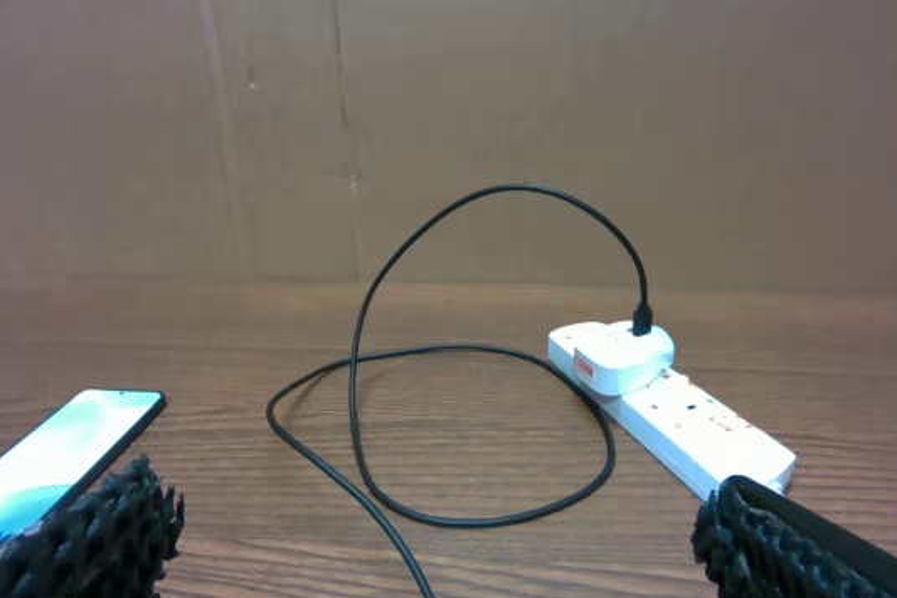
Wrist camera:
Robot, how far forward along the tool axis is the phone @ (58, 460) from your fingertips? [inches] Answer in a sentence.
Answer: Looking down the gripper's axis, the fingertips are behind the phone @ (58, 460) by 8.5 inches.
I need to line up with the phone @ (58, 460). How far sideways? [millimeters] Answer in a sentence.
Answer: The side offset from the fingertips to the phone @ (58, 460) works out to 269 millimeters to the left.
